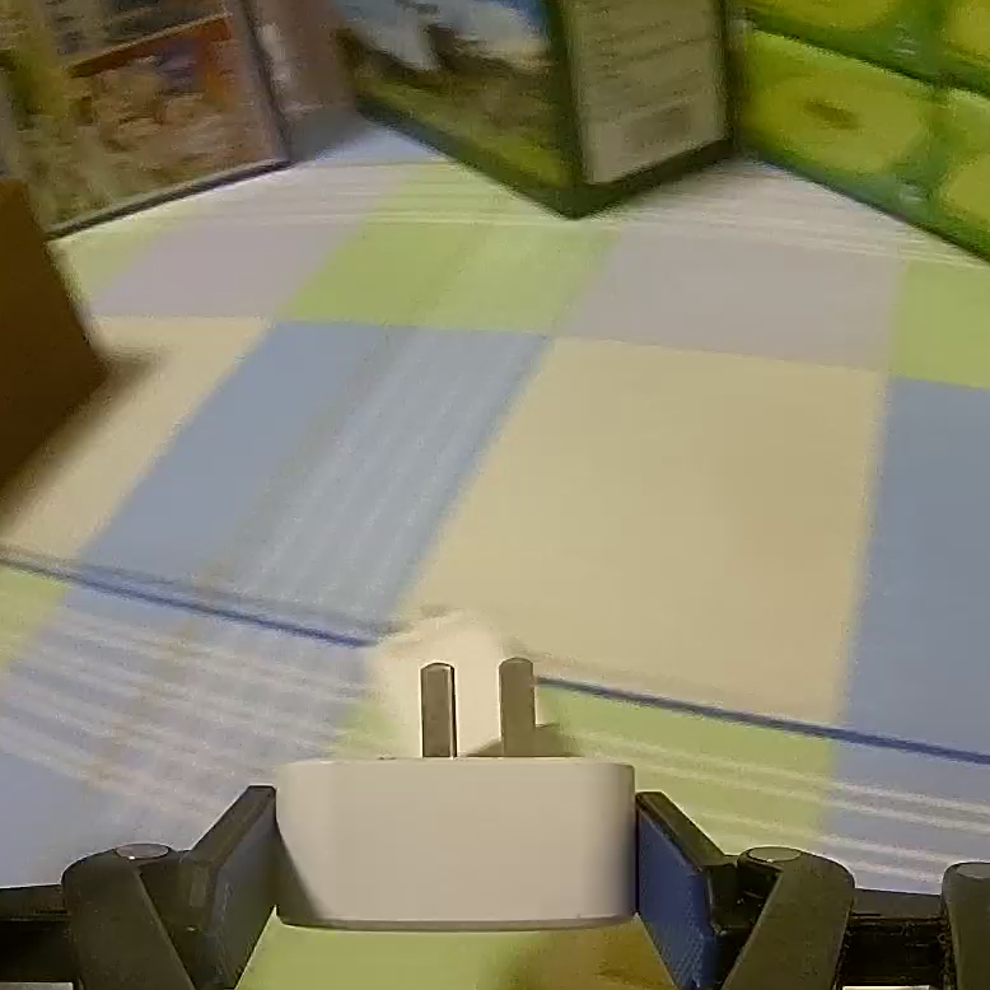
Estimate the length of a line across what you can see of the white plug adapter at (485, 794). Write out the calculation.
Real size ≈ 4.9 cm
Edges: (276, 794), (633, 794)
Size in pixels = 633 - 276 = 357 px
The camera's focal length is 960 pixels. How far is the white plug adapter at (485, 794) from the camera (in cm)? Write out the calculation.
Distance from the camera = focal length × real size / size in pixels = 960 × 4.9 / 357 = 13.2 cm
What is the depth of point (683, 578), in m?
0.31
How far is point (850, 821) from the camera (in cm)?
24.0
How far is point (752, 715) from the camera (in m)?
0.27
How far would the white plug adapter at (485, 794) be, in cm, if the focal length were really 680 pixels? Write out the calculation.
Distance from the camera = focal length × real size / size in pixels = 680 × 4.9 / 357 = 9.3 cm
